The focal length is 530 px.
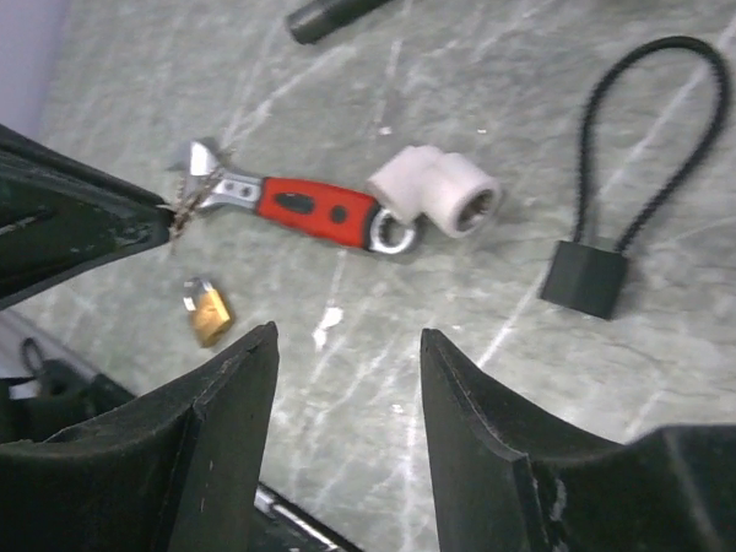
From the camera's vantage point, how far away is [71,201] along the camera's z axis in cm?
16.9

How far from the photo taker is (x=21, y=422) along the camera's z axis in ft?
1.43

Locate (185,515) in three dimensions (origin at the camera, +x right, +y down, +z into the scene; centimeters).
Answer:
(-2.5, 3.3, 7.4)

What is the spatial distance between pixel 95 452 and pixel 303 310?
314 mm

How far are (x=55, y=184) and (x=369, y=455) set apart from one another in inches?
9.26

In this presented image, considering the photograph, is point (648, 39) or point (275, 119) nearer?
point (648, 39)

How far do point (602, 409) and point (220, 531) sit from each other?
21.6cm

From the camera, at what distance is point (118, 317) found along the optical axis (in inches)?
19.68

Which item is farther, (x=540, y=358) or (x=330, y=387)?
(x=330, y=387)

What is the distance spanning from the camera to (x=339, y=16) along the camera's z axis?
1.195 feet

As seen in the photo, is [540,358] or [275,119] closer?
[540,358]

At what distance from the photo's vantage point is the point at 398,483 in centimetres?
31.4

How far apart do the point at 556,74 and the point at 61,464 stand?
30.0 cm

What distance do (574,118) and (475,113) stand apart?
5.7 cm

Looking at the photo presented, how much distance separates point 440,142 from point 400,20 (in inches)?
3.74

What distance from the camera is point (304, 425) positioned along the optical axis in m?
0.36

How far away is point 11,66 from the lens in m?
0.62

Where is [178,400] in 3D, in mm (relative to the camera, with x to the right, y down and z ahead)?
(-32, 21, 90)

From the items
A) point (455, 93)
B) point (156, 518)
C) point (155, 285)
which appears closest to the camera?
point (156, 518)

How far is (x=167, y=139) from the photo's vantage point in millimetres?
484

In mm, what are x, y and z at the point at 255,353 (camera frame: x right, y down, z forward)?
(-25, 17, 119)

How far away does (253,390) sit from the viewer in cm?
11.5

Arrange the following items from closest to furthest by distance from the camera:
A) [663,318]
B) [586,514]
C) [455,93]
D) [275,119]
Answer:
[586,514]
[663,318]
[455,93]
[275,119]
